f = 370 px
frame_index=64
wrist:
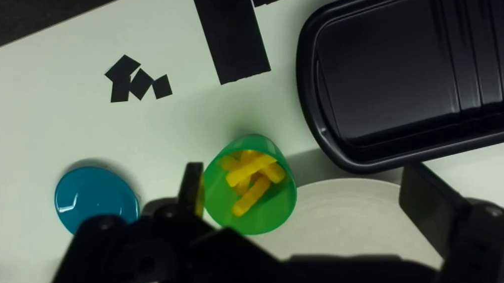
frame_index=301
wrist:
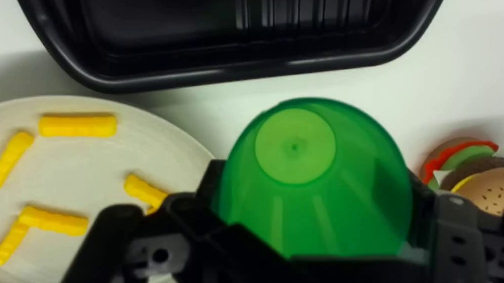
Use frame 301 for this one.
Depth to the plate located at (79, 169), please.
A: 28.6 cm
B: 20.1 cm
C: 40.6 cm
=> A
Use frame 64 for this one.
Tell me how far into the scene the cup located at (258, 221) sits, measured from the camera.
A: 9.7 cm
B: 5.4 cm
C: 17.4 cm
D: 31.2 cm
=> D
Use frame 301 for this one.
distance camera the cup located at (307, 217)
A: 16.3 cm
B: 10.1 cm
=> A
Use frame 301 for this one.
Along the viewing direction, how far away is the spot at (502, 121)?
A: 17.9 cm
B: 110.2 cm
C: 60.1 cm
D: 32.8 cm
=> D
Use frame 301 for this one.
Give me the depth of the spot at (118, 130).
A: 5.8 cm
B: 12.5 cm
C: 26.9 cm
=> C
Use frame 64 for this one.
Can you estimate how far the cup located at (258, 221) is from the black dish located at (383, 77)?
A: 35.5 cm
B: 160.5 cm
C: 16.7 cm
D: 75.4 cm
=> C
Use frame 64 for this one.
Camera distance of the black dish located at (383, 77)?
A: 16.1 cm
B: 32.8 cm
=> B
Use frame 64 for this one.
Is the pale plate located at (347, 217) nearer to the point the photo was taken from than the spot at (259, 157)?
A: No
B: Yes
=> A
